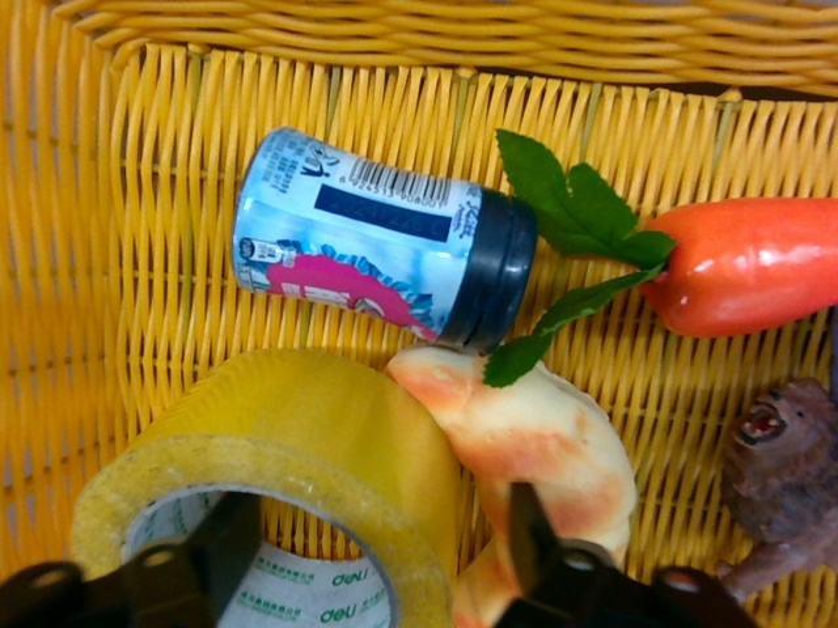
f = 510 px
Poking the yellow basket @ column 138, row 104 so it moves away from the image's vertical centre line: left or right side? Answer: right
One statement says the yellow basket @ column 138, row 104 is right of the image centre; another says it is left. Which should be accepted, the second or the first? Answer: the second
